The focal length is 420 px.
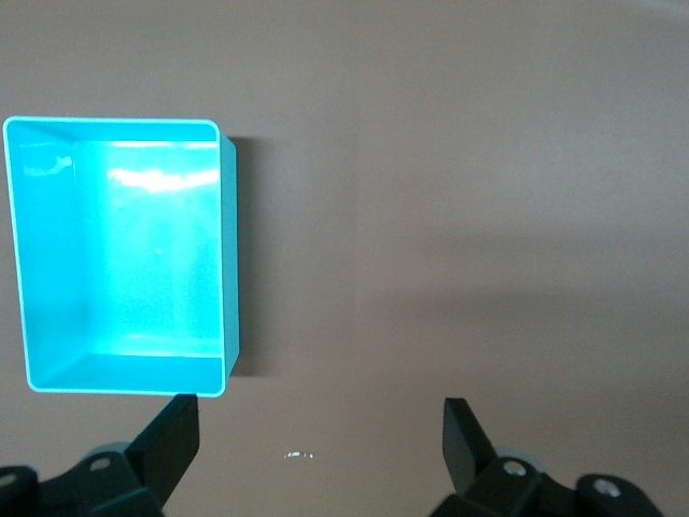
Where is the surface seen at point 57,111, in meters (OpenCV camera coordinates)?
(-0.386, -0.201, 0.549)

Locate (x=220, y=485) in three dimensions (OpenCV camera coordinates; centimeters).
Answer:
(-19.4, 33.8, 63.0)

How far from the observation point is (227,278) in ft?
1.679

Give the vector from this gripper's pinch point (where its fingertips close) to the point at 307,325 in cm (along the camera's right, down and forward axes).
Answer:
(-4.7, 2.6, 42.7)

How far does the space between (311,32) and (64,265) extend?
44.5 cm

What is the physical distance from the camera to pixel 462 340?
59.3 cm

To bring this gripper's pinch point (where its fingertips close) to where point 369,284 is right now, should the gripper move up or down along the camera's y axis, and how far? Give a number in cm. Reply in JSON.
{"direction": "up", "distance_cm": 3.2}

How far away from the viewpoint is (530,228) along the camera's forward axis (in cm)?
56.9

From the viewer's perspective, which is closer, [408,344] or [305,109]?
[305,109]

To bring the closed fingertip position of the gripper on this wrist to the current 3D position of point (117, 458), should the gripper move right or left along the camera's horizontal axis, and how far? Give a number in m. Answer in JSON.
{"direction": "left", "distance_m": 0.049}

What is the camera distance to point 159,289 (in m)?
0.585

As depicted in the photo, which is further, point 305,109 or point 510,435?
point 510,435

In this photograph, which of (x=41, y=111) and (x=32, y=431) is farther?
(x=32, y=431)

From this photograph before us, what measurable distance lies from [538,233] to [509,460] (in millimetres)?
518

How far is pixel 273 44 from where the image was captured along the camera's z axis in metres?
0.534

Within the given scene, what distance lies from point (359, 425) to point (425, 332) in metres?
0.172

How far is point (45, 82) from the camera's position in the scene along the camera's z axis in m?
0.543

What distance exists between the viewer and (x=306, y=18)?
52.9 cm

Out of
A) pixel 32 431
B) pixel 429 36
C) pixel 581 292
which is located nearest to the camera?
pixel 429 36

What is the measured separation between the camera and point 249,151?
0.555m

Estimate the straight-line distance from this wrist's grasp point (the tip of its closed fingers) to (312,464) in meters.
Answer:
0.520

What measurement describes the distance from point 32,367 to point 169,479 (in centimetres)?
50.1

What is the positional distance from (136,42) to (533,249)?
0.594 metres

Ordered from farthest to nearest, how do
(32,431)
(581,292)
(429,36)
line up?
(32,431) > (581,292) > (429,36)

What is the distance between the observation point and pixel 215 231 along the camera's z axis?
0.572m

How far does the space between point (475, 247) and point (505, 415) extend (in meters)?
0.254

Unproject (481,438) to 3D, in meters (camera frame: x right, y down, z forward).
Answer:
(0.039, 0.051, 0.121)
